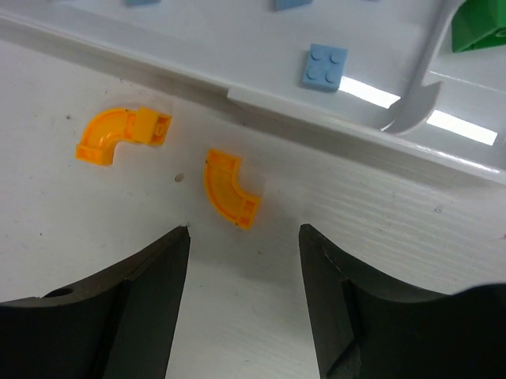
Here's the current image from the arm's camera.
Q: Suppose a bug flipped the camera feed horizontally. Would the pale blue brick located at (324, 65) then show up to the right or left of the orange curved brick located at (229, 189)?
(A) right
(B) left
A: B
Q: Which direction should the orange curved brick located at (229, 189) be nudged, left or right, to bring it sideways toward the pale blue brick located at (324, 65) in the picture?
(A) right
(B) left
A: A
